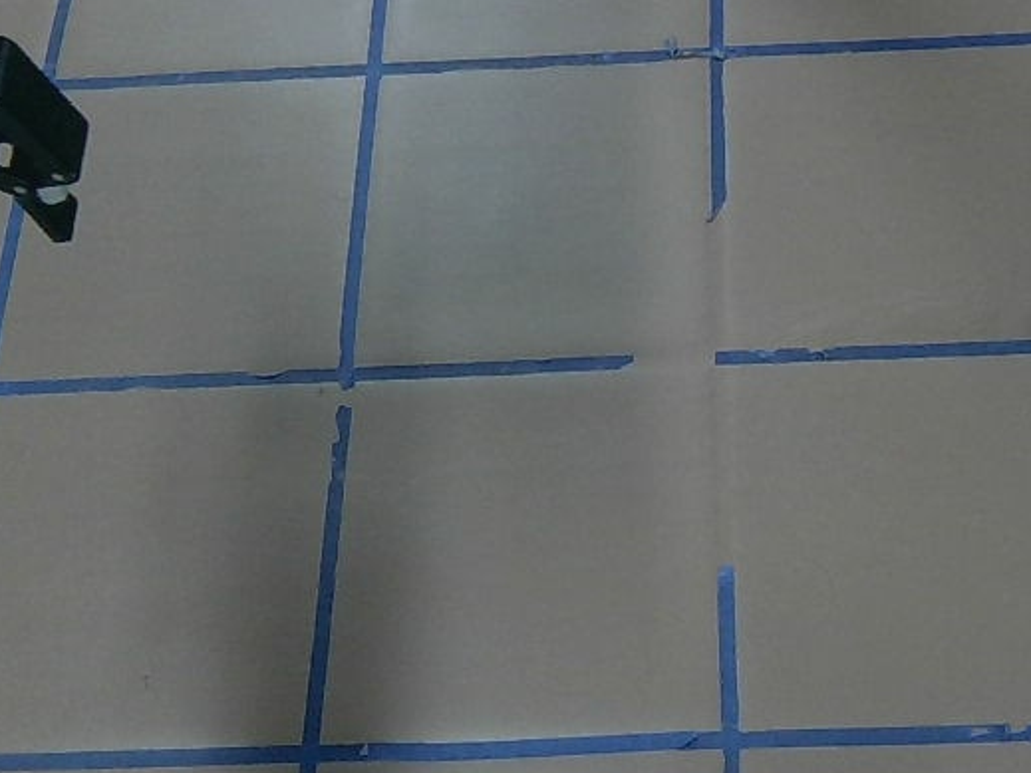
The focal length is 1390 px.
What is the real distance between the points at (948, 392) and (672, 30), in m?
0.335
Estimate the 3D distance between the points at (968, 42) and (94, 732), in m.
0.718
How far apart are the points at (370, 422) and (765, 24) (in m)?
0.395
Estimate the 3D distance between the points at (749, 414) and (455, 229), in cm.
24.3
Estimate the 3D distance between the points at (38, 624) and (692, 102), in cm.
53.7
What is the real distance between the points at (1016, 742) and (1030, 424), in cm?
19.7
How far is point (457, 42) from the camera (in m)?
0.997
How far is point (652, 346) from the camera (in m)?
0.893
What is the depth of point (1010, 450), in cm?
85.0
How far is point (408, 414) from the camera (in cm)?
88.2
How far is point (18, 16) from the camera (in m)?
1.035
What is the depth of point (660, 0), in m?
1.001
